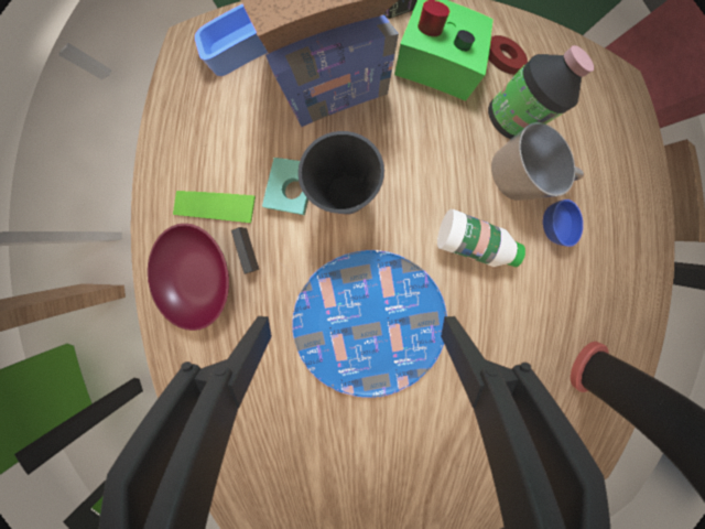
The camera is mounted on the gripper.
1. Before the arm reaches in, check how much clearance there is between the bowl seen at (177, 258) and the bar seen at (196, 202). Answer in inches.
1
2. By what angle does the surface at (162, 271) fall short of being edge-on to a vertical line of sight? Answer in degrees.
45
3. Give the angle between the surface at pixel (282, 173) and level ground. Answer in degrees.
1
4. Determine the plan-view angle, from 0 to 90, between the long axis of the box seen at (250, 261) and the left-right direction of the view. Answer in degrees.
72
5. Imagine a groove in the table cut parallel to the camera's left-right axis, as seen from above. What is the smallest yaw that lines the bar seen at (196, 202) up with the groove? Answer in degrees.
8
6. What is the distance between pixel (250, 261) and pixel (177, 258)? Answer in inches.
5
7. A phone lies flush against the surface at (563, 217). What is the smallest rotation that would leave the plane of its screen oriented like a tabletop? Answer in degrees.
1
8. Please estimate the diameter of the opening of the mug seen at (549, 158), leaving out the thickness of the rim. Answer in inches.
3
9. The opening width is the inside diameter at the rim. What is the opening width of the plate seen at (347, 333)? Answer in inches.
7
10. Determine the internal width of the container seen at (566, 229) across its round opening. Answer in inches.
2
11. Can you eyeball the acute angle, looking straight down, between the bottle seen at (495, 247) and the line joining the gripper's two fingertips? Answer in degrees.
16
